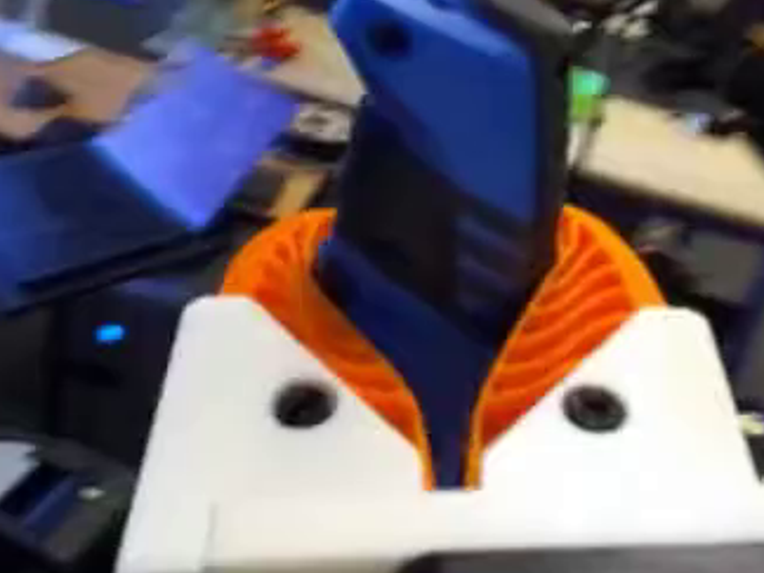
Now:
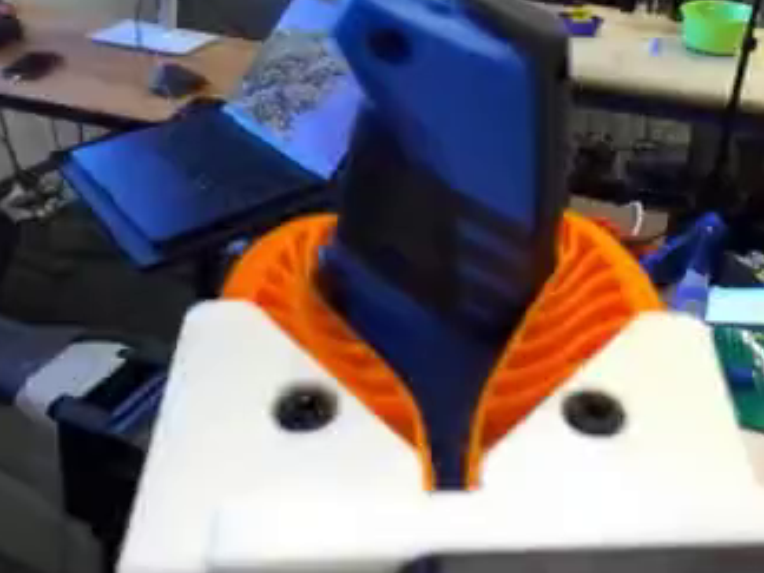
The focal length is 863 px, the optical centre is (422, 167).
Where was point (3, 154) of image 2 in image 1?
out of view
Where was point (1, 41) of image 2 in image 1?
out of view
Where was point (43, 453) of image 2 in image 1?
out of view
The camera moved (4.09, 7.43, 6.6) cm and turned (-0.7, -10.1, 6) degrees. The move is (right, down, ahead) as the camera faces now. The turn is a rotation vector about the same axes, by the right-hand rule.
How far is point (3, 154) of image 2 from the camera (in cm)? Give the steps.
Match in image 1: out of view, so can't triangulate
Depth by eye ≈ 297.8 cm
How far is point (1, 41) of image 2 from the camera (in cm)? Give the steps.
Match in image 1: out of view, so can't triangulate
Depth by eye ≈ 198.9 cm
